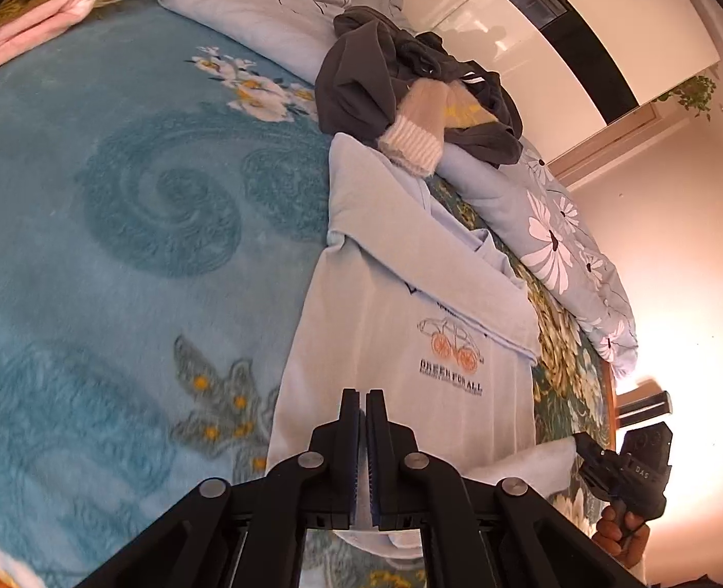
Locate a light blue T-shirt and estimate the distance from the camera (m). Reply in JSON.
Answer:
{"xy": [405, 323], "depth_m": 0.271}

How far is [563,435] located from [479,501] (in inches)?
19.06

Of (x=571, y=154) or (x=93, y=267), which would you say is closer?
(x=93, y=267)

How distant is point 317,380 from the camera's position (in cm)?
20.0

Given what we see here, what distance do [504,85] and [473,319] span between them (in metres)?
1.69

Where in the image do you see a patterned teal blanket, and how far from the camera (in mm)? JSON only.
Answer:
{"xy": [122, 235], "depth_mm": 157}

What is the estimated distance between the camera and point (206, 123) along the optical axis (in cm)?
24.1

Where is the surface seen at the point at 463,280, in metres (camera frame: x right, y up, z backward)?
(0.116, 0.016, -0.346)

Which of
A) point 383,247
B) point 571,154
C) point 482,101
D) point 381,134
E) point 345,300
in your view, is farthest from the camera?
point 571,154

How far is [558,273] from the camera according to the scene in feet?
1.79

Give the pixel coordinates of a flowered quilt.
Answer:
(549, 220)

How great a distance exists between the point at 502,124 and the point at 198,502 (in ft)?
1.88

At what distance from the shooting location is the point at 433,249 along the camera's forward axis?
1.086 feet

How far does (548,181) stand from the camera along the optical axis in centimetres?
100.5

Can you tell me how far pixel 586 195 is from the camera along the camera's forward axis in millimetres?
2625

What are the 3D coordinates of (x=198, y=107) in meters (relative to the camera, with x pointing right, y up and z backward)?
(-0.160, 0.188, -0.244)

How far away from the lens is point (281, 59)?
345 mm

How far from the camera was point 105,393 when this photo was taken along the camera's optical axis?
0.12 metres

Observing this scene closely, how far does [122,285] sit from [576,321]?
869mm

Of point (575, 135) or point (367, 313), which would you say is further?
point (575, 135)
